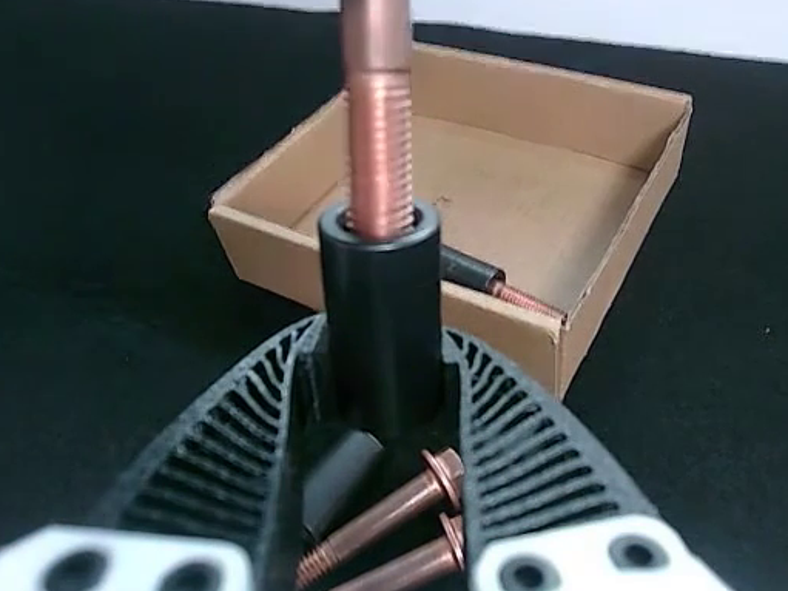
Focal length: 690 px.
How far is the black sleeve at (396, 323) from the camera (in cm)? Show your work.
Real span ≈ 1.9 cm
Edge pixels: (328, 327), (440, 321)
Span in pixels = sqrt((440 - 328)^2 + (327 - 321)^2) = 112 px
Depth = focal length * real span / span in pixels = 690 * 1.9 / 112 = 11.7 cm
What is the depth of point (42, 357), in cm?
29.0
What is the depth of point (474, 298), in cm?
24.9
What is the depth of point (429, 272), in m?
0.115
